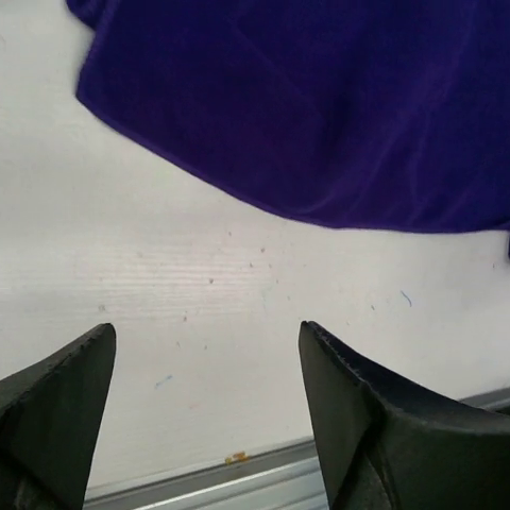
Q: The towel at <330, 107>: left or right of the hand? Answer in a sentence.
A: To reach the towel at <330, 107>, the hand has to go right.
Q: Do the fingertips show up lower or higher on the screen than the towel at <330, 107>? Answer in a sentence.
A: The fingertips are lower in the picture.
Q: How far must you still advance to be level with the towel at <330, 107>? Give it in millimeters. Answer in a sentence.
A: The along-axis distance from the fingertips to the towel at <330, 107> works out to 237 millimetres.
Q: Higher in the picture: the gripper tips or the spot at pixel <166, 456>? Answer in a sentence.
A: In the picture, the gripper tips appear higher than the spot at pixel <166, 456>.
